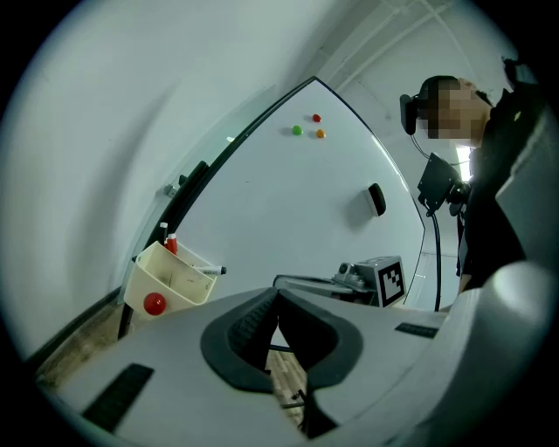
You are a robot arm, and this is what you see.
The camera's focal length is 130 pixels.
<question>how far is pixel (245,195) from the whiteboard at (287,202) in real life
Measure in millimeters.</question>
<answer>97</answer>
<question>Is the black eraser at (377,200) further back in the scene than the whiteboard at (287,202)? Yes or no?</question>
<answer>Yes</answer>
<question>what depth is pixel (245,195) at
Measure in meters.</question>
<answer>0.27</answer>
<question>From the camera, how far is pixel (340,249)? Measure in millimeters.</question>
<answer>354</answer>
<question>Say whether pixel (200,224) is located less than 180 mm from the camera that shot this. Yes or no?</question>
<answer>No</answer>
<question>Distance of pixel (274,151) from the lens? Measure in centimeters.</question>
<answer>30</answer>
